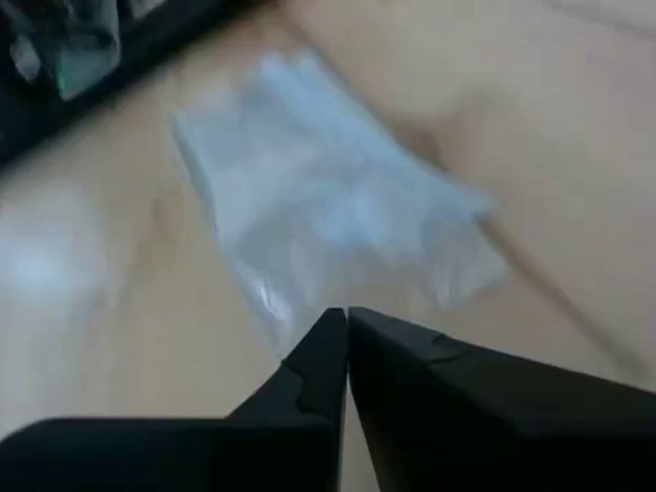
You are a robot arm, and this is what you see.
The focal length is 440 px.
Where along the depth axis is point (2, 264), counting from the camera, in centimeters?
That's 23.0cm.
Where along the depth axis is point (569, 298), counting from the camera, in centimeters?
That's 11.1cm.
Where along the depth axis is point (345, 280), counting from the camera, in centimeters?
That's 13.5cm.
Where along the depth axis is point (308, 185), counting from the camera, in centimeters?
That's 16.6cm.
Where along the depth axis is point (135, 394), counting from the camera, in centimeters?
That's 14.3cm.
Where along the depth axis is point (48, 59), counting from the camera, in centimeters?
That's 28.8cm.
